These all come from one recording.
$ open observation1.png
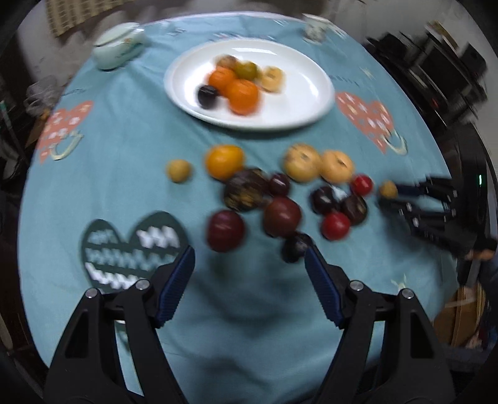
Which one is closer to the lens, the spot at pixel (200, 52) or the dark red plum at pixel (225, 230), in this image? the dark red plum at pixel (225, 230)
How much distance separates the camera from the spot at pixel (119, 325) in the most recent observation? 5.3 inches
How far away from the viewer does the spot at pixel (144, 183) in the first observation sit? 7.7 inches
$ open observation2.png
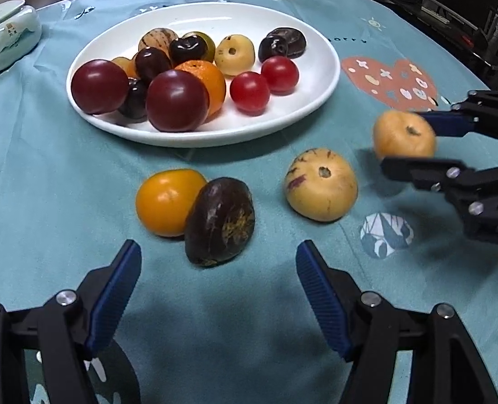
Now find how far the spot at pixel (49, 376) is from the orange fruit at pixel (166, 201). 4.0 inches
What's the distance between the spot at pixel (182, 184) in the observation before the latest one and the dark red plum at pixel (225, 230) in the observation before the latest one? 3.2 inches
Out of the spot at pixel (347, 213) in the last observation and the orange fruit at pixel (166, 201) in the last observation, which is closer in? the orange fruit at pixel (166, 201) in the last observation
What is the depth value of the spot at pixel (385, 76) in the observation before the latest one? 13.9 inches
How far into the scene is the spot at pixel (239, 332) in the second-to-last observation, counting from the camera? 6.0 inches
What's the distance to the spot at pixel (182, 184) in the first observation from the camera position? 8.0 inches
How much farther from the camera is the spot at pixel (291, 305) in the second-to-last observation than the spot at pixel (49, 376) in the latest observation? 5.0 inches
